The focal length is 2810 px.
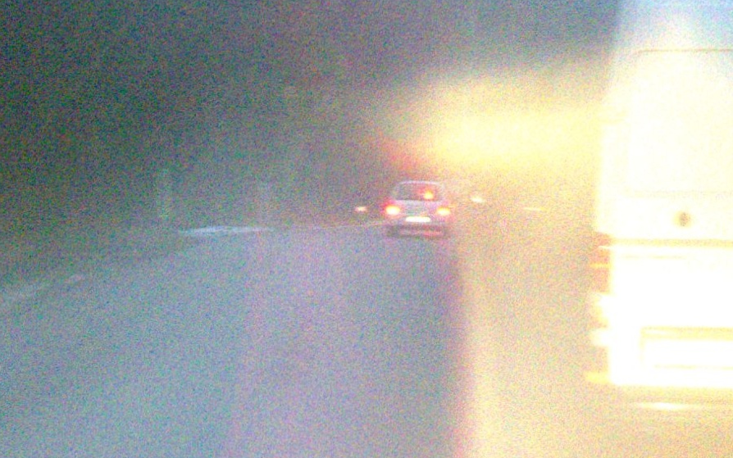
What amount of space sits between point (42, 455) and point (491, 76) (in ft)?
11.5

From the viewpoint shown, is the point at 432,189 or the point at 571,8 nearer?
the point at 571,8

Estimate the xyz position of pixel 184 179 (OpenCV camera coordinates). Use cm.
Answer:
(-465, -126, 7193)

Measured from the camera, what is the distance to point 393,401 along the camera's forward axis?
62.2 feet

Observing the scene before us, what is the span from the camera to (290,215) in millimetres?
74103

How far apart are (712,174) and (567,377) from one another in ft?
3.74

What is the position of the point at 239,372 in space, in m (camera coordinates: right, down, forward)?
(-0.96, 1.08, 21.28)

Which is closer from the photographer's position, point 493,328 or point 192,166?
point 493,328

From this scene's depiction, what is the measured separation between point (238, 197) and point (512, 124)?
2372 inches

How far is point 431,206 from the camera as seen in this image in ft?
228

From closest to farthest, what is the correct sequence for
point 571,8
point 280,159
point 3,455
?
point 571,8, point 3,455, point 280,159

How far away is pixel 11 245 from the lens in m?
44.6

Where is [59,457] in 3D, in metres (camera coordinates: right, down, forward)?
(-1.61, 1.19, 14.67)

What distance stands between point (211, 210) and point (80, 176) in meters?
19.2

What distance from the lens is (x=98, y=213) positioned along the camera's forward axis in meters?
54.7

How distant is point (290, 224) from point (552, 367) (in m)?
60.9

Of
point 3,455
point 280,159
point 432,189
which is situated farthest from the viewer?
point 280,159

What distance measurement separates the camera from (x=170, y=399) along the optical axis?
1797cm

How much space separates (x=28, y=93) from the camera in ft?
151

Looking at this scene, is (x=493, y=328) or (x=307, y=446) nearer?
(x=493, y=328)

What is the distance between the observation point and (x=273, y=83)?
2876 inches

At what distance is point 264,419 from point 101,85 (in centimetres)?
3052

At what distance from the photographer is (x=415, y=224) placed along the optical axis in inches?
2730
